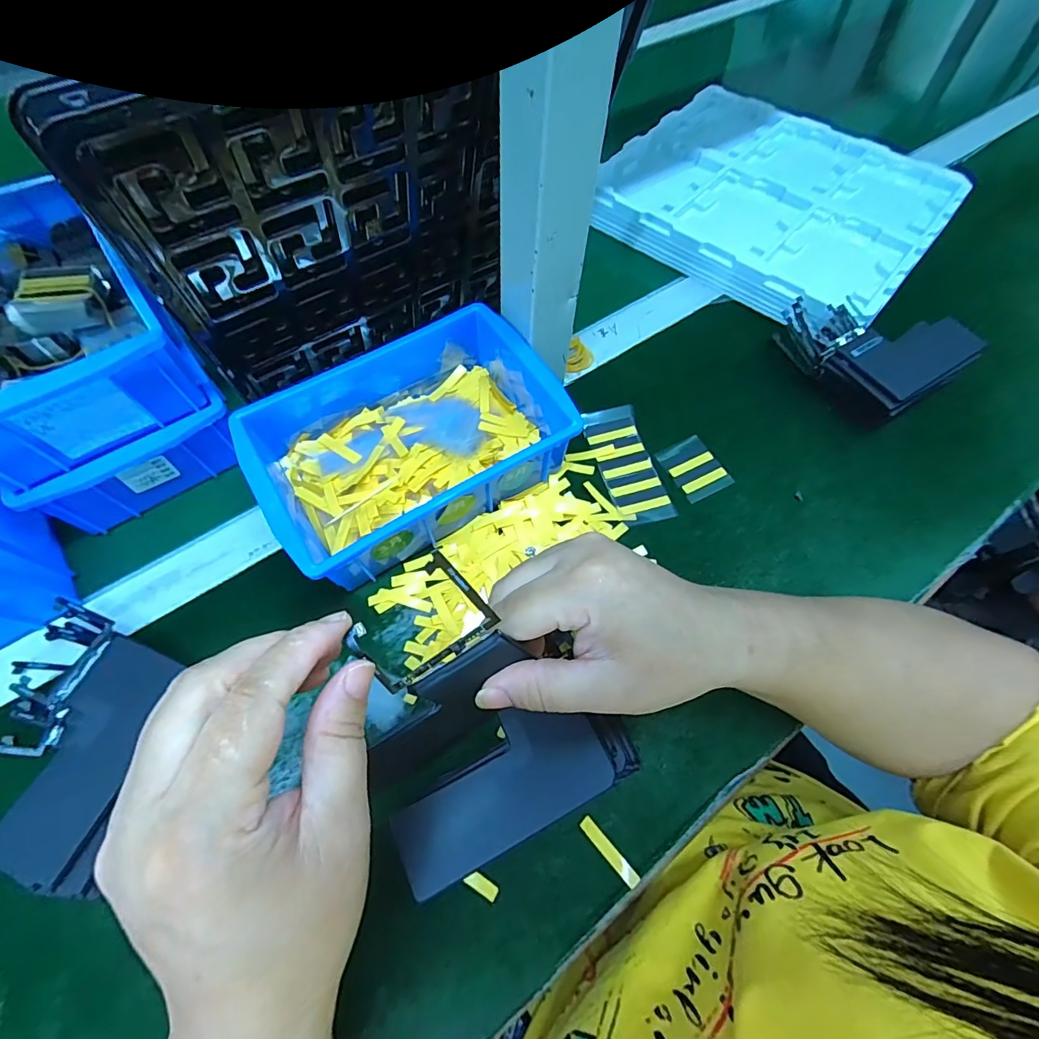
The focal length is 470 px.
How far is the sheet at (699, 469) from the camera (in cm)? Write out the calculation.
Opposite edges: (673, 445), (714, 494)
True size ≈ 5.0 cm
Size in the image = sqrt((714 - 673)^2 + (494 - 445)^2) = 64 px
Distance = focal length * true size / size in the image = 470 * 5.0 / 64 = 36.7 cm
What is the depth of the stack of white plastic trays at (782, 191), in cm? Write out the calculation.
Opposite edges: (610, 158), (914, 268)
True size ≈ 34.3 cm
Size in the image = sqrt((914 - 610)^2 + (268 - 158)^2) = 323 px
Distance = focal length * true size / size in the image = 470 * 34.3 / 323 = 49.9 cm
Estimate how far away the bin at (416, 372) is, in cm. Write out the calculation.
Opposite edges: (263, 516), (552, 371)
True size ≈ 23.0 cm
Size in the image = sqrt((552 - 263)^2 + (516 - 371)^2) = 323 px
Distance = focal length * true size / size in the image = 470 * 23.0 / 323 = 33.5 cm
